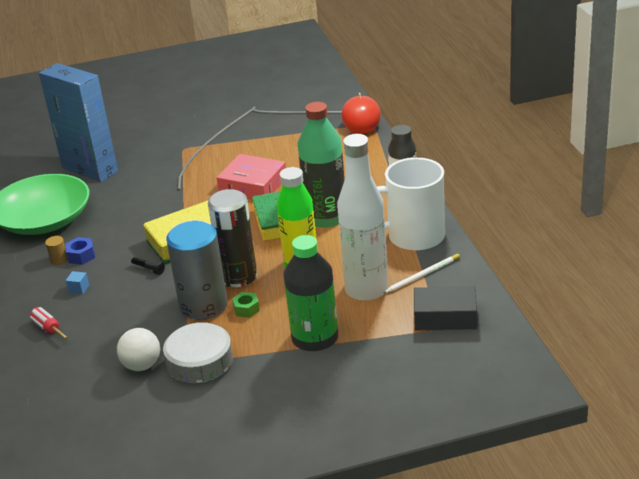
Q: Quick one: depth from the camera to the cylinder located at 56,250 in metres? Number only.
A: 1.63
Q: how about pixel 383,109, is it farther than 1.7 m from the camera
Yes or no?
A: yes
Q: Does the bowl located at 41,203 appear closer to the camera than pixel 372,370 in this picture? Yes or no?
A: no
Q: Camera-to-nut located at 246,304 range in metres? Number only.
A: 1.50
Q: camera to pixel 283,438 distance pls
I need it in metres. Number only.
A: 1.32
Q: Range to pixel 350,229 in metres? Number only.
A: 1.46
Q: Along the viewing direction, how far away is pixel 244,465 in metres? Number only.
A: 1.29
